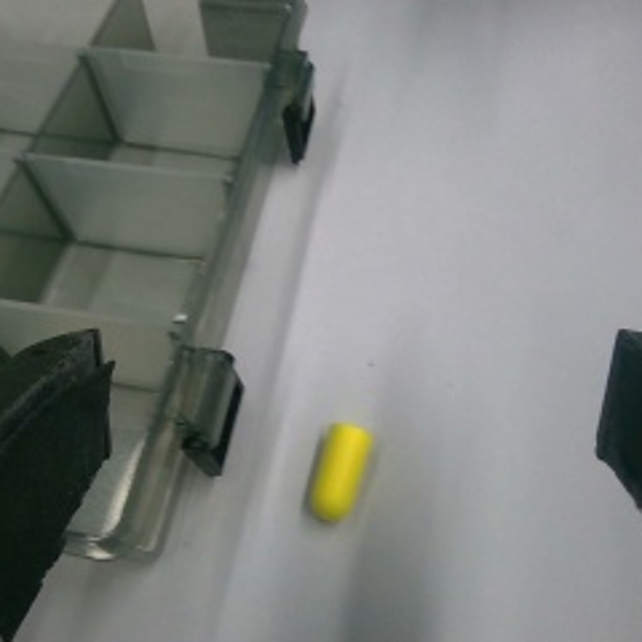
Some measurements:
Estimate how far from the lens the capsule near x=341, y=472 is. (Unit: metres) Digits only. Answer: 0.154
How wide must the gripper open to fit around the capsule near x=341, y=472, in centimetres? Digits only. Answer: 1.4
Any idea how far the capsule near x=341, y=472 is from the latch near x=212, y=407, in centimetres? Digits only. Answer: 3.9
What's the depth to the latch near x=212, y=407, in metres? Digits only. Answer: 0.143
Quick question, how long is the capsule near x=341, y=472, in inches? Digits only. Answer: 1.0
